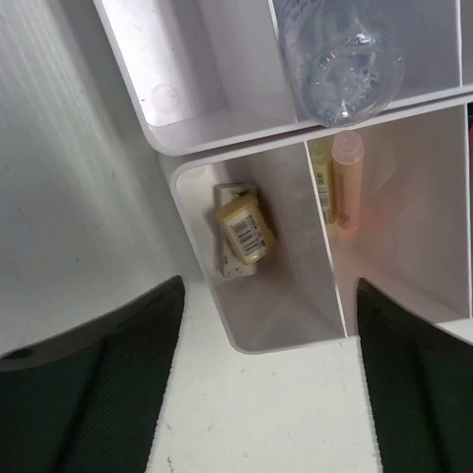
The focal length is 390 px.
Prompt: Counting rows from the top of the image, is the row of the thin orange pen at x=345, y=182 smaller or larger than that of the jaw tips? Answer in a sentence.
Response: The row number is smaller for the thin orange pen at x=345, y=182.

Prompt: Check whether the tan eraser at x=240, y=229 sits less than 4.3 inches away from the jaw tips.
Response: yes

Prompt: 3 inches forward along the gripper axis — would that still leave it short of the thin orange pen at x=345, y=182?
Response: no

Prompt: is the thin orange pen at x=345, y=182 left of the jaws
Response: no

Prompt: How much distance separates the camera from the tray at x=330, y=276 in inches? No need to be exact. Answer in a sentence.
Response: The distance from the camera to the tray at x=330, y=276 comes out to 6 inches.

